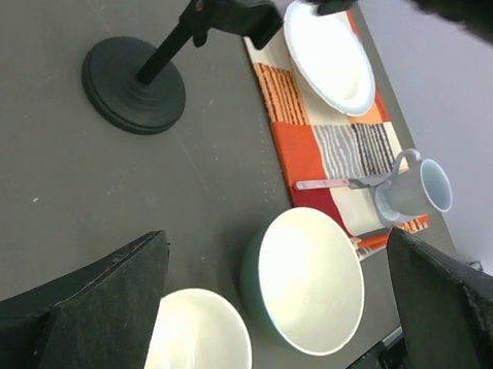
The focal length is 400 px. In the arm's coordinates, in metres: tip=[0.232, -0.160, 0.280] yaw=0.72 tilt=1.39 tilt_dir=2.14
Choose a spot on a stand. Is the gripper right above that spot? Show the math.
Stand: at (134, 87)
Going straight down, the gripper lands at: (78, 321)
Offset right in the picture ≈ 0.000 m
Offset up in the picture ≈ 0.233 m
Picture right, in the arm's axes = (cos(yaw), sin(yaw)) = (cos(0.72), sin(0.72)) = (0.752, 0.659)
Picture up, in the arm's axes = (-sin(yaw), cos(yaw)) = (-0.659, 0.752)
Move = offset right × picture right + offset up × picture up = 0.000 × (0.752, 0.659) + 0.233 × (-0.659, 0.752) = (-0.154, 0.175) m
Target = tip + move = (0.232, -0.160) + (-0.154, 0.175) = (0.078, 0.015) m
Length of the move = √((-0.154)² + 0.175²) = 0.233 m
Lined up (within 0.02 m)? 0.233 ≥ 0.02, so no
